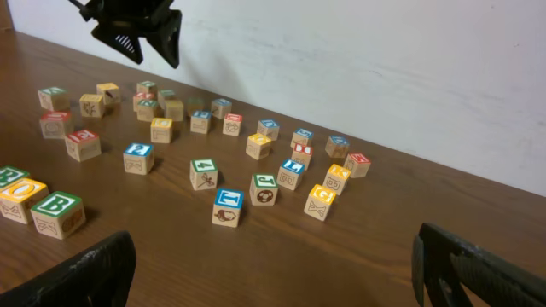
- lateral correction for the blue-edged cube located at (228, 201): left by 2 inches
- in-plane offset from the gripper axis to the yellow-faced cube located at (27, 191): left by 10 inches; down by 3 inches
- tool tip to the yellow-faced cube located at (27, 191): 12 inches
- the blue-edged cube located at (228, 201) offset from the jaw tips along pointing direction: 8 inches
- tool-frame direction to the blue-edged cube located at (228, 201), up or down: down
